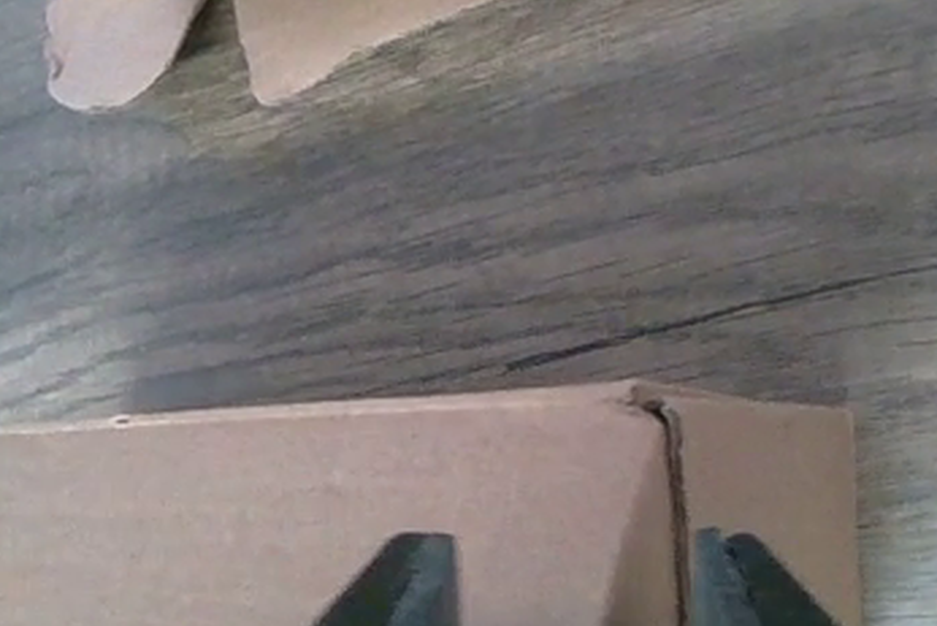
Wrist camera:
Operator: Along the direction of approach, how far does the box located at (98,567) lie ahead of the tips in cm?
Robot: Still 2.4 cm.
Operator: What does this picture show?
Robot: It shows a close view of brown cardboard on a grayish wood-grain surface, with two dark gripper fingers at the bottom edge.
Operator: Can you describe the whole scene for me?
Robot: A brown cardboard box fills much of the lower part of the view, with a dark gap running down near its right-hand corner. Behind it is a gray-brown wood-grain surface, and two rounded cardboard flaps poke in at the top left. The dark tips of a gripper reach in from the bottom edge.
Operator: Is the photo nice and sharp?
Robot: No, it looks rather soft and slightly blurry.
